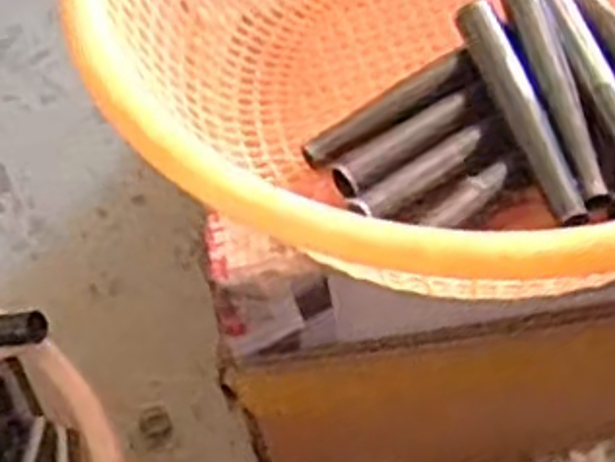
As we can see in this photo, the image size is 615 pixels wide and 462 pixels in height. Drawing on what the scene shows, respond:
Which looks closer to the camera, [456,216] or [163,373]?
[456,216]

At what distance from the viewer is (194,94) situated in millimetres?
619

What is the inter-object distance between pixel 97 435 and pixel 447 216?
11.79 inches

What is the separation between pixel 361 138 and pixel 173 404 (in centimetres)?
35.7

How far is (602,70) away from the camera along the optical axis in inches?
22.66

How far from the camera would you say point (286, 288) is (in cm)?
58.5

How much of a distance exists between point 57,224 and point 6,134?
0.117 metres

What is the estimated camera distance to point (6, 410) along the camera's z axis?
0.730 metres

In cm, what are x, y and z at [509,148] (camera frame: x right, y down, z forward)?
(10.4, -4.3, 56.5)

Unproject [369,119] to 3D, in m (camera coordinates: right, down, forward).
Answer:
(0.034, -0.060, 0.596)

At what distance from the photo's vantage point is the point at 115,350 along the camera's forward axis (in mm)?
902

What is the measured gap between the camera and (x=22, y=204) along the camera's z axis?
0.985 metres

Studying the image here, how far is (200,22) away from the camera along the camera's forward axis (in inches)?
25.31

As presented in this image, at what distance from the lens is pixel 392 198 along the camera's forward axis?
1.851ft

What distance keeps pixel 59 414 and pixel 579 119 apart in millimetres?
397

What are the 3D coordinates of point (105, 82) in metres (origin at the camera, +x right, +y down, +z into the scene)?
(-0.087, -0.064, 0.485)

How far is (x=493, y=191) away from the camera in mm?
556

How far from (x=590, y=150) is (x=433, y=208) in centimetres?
8.4

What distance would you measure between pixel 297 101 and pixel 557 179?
167 mm
